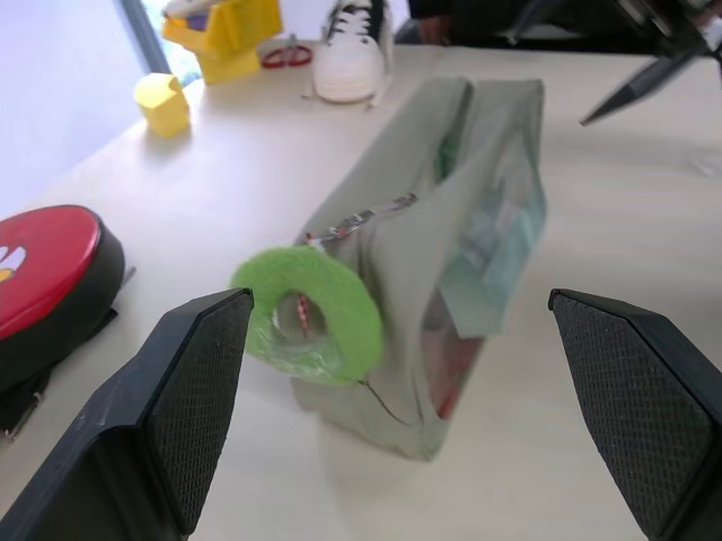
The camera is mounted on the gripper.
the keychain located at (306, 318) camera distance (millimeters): 201
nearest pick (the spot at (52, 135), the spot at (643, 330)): spot at (643, 330)
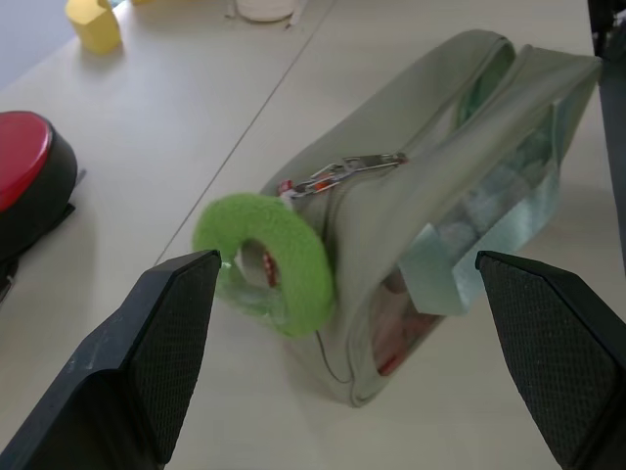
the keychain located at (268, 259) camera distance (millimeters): 169
